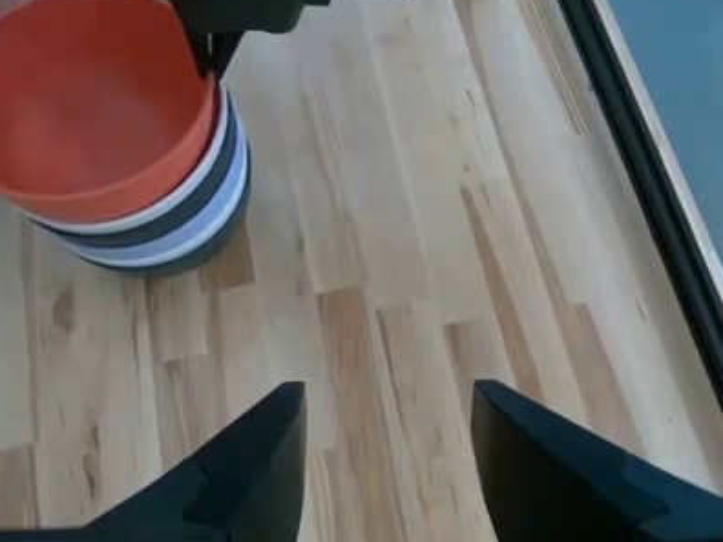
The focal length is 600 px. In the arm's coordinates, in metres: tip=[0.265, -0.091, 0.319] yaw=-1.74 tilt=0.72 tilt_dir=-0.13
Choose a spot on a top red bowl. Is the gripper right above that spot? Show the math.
Top red bowl: pixel (75, 92)
Going straight down, the gripper lands at: (369, 497)
Error right in the image ≈ -0.188 m
Error up in the image ≈ 0.240 m
Image right, in the arm's axes = (cos(yaw), sin(yaw)) = (cos(-1.74), sin(-1.74)) = (-0.168, -0.986)
Image up, in the arm's axes = (-sin(yaw), cos(yaw)) = (0.986, -0.168)
Move = error right × image right + error up × image up = -0.188 × (-0.168, -0.986) + 0.240 × (0.986, -0.168) = (0.268, 0.145) m
Target = tip + move = (0.265, -0.091) + (0.268, 0.145) = (0.533, 0.054) m
Length of the move = √(0.268² + 0.145²) = 0.305 m
Lined up (within 0.02 m)? 0.305 ≥ 0.02, so no
